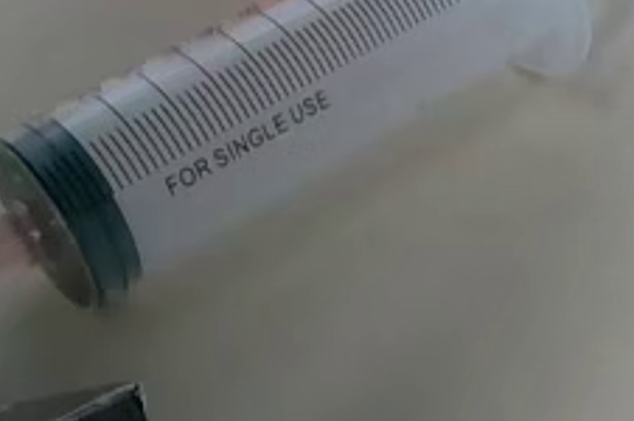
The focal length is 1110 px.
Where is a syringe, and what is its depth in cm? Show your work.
Position in the image: (290, 74)
Edge pixels: (262, 8), (343, 165)
Span in the image = sqrt((343 - 262)**2 + (165 - 8)**2) = 177 px
True span ~ 3.5 cm
Distance = focal length * true span / span in the image = 1110 * 3.5 / 177 = 21.9 cm
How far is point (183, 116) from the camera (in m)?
0.205
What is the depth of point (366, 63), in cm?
22.3
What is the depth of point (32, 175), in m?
0.193
